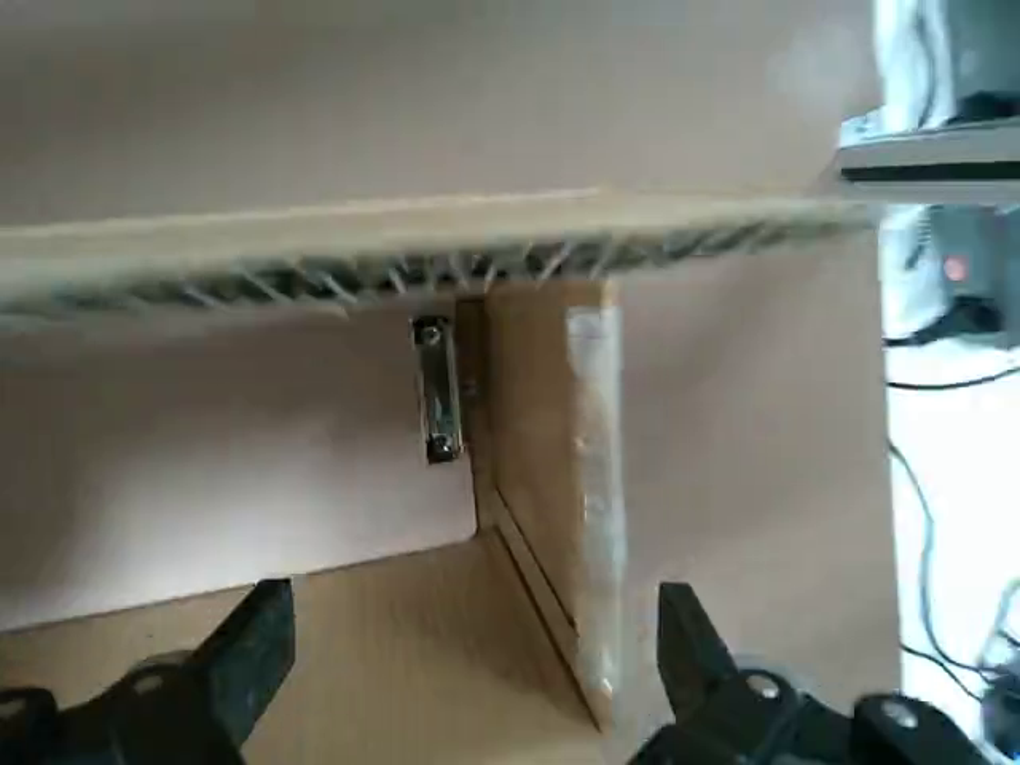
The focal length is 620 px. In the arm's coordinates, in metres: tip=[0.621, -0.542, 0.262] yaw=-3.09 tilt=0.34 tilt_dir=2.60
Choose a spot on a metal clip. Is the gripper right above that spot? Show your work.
Metal clip: pixel (431, 330)
Going straight down, the gripper lands at: (390, 349)
Gap right in the image ≈ 0.027 m
Gap up in the image ≈ 0.011 m
Image right, in the arm's axes = (cos(yaw), sin(yaw)) = (cos(-3.09), sin(-3.09)) = (-0.999, -0.052)
Image up, in the arm's axes = (-sin(yaw), cos(yaw)) = (0.052, -0.999)
Move = gap right * image right + gap up * image up = 0.027 * (-0.999, -0.052) + 0.011 * (0.052, -0.999) = (-0.026, -0.012) m
New position = tip + move = (0.621, -0.542) + (-0.026, -0.012) = (0.595, -0.554) m
Distance to move = sqrt((-0.026)^2 + (-0.012)^2) = 0.029 m
Lined up (within 0.02 m)? 0.029 >= 0.02, so no
